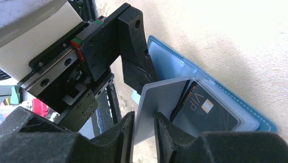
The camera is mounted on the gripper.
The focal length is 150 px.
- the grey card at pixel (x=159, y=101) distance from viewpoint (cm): 13.7
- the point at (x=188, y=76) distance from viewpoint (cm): 14.6
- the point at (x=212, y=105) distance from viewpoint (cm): 13.2
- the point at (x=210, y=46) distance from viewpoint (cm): 14.9
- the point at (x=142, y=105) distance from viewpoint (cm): 12.5
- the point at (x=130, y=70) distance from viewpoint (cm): 16.3
